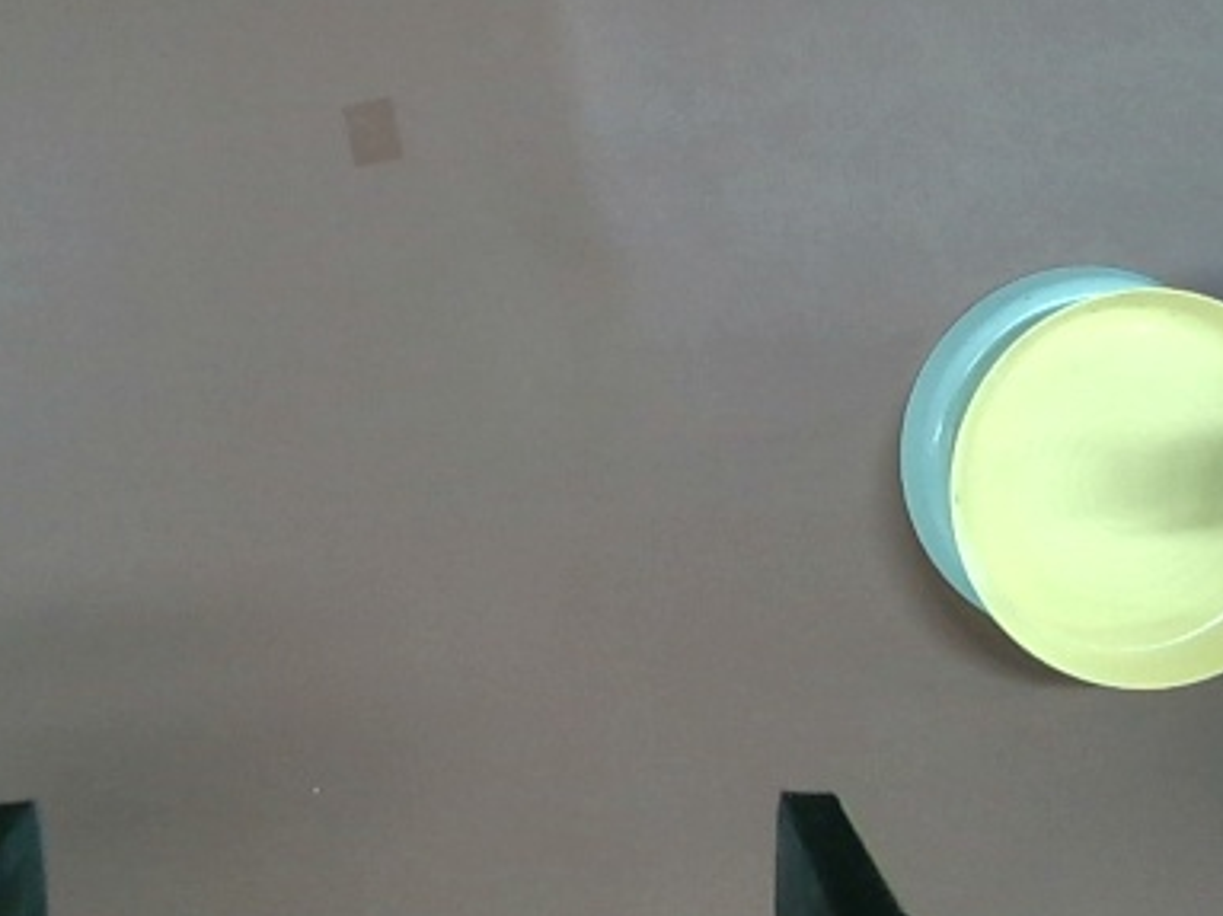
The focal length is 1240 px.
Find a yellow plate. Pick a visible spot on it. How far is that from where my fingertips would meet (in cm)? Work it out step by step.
Where the fingertips would meet: at (414, 819), depth ≈ 16.4 cm
Yellow plate: at (1144, 531), depth ≈ 56.2 cm
Forward = object depth - fingertip depth = 56.2 - 16.4 = 39.8 cm
Right of the fingertips ≈ 30.8 cm
Down from the fingertips ≈ 2.0 cm
Straight-line distance = √(forward² + right² + down²) = √(39.8² + 30.8² + 2.0²) = 50.4 cm
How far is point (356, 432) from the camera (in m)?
0.60
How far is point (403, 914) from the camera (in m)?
0.60
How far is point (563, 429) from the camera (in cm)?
59.6
